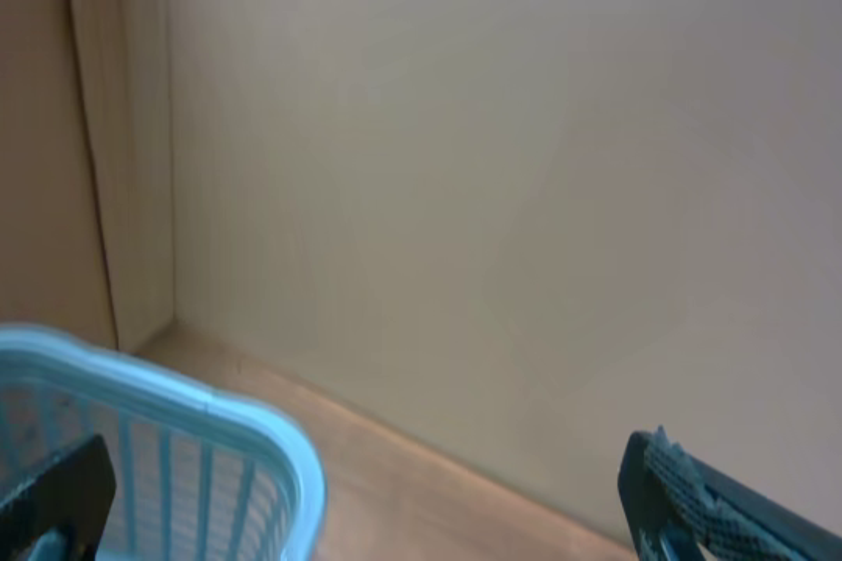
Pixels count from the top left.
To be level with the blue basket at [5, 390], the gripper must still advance 24 centimeters.
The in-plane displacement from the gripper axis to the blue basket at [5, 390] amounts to 28 centimeters to the left and 18 centimeters down.
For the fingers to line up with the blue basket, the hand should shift 28 centimeters to the left.
